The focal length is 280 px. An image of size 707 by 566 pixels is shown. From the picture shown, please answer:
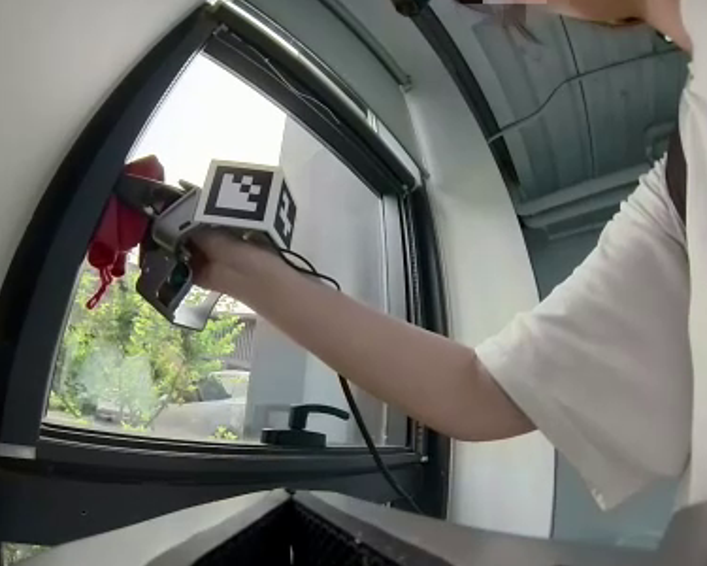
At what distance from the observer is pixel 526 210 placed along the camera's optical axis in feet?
6.191

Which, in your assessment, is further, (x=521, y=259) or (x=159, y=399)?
(x=521, y=259)

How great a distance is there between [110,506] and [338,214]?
0.739 m

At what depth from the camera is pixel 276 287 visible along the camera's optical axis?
238 mm

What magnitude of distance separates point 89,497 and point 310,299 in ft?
0.840

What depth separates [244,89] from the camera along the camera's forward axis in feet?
1.913

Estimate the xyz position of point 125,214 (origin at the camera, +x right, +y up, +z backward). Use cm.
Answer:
(-22.5, 8.3, -23.7)

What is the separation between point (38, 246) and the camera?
0.468ft

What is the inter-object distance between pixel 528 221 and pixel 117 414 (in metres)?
2.386

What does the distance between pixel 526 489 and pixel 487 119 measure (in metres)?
1.809

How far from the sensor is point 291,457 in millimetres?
301

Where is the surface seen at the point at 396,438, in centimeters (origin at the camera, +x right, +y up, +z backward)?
(11.0, -34.1, -58.4)

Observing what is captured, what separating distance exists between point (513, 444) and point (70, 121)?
0.809m

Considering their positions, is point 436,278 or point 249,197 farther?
point 436,278

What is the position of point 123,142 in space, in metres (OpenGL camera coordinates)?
(-0.229, 0.165, -0.236)

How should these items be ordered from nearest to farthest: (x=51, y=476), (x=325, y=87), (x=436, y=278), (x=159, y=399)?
(x=51, y=476), (x=159, y=399), (x=325, y=87), (x=436, y=278)

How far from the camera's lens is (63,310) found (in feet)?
0.502

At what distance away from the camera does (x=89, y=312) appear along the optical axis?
0.763 ft

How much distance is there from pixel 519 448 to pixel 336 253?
0.590m

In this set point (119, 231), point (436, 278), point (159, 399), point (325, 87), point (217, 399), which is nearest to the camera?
point (119, 231)

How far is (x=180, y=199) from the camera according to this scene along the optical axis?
0.215 m

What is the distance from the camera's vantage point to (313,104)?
0.633 metres

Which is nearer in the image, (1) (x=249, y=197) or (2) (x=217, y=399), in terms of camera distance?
(1) (x=249, y=197)
